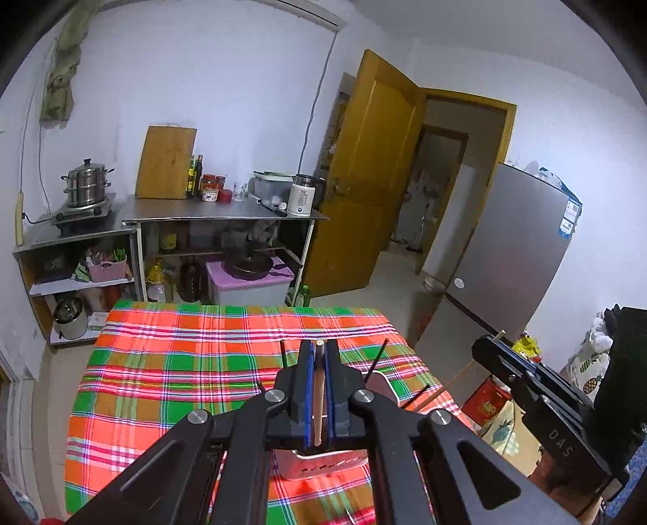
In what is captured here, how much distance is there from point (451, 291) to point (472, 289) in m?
0.129

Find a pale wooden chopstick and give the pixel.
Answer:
[318,397]

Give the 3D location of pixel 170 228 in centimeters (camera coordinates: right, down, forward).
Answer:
(-90.9, -32.4, 127.7)

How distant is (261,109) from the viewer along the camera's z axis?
131.2 centimetres

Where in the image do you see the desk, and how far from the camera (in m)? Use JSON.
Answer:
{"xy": [161, 363], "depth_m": 0.376}

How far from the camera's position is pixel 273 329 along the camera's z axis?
0.571 meters

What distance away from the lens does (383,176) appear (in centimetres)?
179.6

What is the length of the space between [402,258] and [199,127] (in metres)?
3.156

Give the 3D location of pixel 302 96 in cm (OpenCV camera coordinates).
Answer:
(-12.9, -132.0, 140.2)

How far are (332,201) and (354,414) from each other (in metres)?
1.667

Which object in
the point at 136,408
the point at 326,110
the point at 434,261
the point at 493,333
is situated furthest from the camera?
the point at 434,261

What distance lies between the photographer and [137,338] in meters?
0.413

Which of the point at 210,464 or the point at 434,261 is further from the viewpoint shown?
the point at 434,261

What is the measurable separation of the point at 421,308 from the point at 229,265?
73.14 inches

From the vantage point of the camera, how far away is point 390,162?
176.2 cm

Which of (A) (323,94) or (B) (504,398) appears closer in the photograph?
(B) (504,398)

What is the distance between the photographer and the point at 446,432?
2.26 inches

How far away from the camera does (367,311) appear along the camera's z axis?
2.452 ft

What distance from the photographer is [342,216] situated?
69.21 inches
